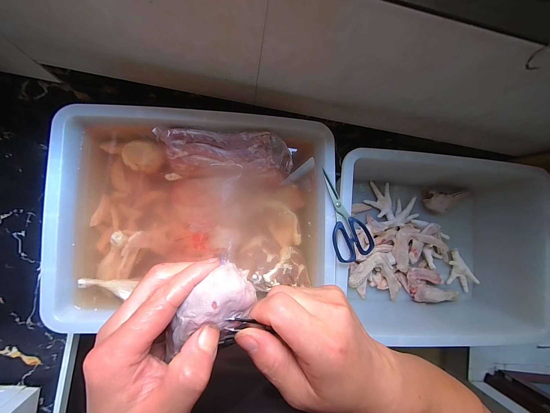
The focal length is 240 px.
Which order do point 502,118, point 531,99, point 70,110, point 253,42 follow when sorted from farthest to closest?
point 502,118, point 531,99, point 70,110, point 253,42

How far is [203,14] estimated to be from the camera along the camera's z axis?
300 millimetres

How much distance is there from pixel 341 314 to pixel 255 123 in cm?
38.0

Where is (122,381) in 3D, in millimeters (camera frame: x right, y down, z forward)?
(-84, 96, 134)

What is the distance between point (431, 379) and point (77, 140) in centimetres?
60.1

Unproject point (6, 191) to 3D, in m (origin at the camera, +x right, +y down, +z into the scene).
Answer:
(-0.545, -0.030, 0.495)

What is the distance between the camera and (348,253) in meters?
0.46

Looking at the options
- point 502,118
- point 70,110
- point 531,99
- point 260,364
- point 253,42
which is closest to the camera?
point 260,364

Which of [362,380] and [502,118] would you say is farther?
[502,118]

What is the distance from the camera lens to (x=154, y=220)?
0.51 m

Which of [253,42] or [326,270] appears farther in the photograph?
[326,270]

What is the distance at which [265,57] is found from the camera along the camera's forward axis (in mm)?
371

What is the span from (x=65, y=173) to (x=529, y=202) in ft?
2.94

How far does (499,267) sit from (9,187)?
3.630 ft

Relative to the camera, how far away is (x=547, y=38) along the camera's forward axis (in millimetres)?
283

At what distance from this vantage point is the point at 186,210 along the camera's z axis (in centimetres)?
50.0

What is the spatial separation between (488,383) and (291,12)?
1559mm

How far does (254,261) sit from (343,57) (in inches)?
15.11

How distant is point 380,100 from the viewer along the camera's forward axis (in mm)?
466

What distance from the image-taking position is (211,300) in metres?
0.15

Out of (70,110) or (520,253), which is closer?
(70,110)

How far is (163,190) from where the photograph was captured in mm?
519

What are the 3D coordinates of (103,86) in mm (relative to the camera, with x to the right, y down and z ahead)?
(-367, -257, 520)
